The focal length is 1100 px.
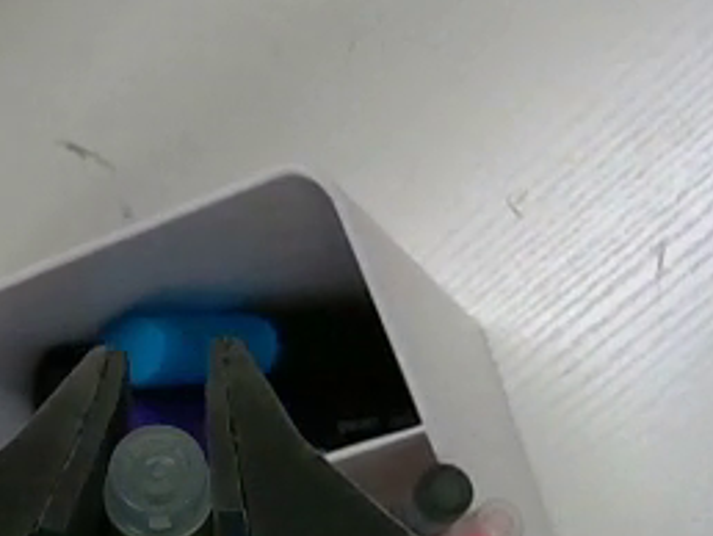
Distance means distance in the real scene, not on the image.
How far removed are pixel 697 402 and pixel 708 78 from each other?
8.8 centimetres

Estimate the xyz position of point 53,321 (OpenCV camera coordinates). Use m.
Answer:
(-0.064, 0.011, 0.225)

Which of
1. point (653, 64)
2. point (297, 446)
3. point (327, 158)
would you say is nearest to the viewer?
point (297, 446)

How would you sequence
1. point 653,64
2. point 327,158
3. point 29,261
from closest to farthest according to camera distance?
point 653,64 → point 327,158 → point 29,261

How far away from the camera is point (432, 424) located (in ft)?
0.645

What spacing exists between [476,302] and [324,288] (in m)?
0.089

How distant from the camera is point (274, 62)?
35.1 cm

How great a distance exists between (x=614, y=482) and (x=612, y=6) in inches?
5.23

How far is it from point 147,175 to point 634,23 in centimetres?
15.7

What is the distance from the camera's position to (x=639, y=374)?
29.9 centimetres

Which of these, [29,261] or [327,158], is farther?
[29,261]

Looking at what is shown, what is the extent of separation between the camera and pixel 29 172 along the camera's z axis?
1.220 ft

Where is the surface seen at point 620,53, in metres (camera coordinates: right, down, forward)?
(0.073, -0.061, 0.318)

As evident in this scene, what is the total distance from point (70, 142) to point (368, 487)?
8.36 inches

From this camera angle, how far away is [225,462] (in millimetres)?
101

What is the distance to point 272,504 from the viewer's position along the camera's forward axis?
9.0cm

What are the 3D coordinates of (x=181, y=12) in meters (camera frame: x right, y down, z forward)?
(-0.060, -0.087, 0.366)

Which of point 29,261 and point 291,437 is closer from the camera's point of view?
point 291,437

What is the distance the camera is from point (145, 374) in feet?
0.754

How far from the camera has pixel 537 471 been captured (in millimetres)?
302

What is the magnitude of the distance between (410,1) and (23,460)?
0.266 m

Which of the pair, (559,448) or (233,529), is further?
(559,448)

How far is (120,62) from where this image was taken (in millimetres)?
369
